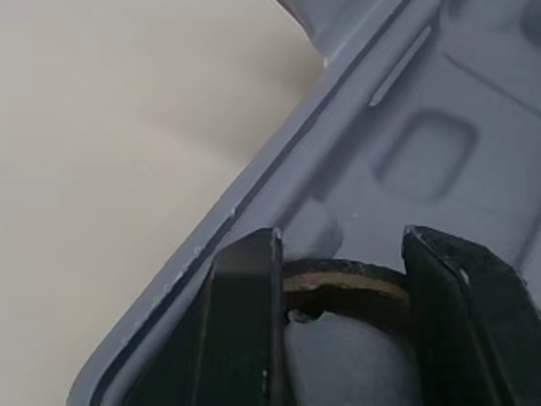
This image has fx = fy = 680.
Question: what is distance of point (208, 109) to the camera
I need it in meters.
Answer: roughly 0.148 meters

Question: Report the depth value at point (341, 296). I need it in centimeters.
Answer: roughly 10.1 centimeters

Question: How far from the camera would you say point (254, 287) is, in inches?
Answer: roughly 3.2 inches

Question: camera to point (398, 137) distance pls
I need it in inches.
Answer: roughly 5.1 inches

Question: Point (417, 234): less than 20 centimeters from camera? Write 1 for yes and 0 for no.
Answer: 1

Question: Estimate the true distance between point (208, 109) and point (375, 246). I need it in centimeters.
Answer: roughly 5.4 centimeters

